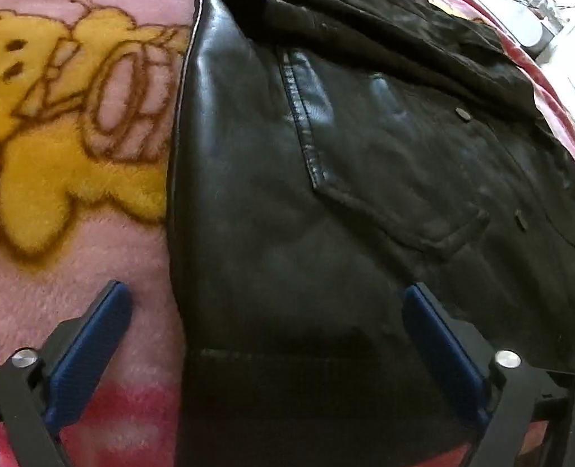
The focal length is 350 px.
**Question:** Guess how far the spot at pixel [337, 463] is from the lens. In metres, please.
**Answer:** Roughly 0.094 m from the viewpoint.

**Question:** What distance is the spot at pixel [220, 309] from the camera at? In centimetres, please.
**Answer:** 9.3 cm.

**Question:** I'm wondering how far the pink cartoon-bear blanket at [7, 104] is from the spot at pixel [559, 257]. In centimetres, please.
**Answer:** Somewhere around 37.9 cm.

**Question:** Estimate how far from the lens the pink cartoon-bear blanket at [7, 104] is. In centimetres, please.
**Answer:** Its depth is about 11.6 cm.

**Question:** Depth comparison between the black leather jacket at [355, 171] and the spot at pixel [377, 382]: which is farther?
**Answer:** The black leather jacket at [355, 171], it's more distant.

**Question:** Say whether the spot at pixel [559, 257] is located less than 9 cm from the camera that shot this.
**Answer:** No

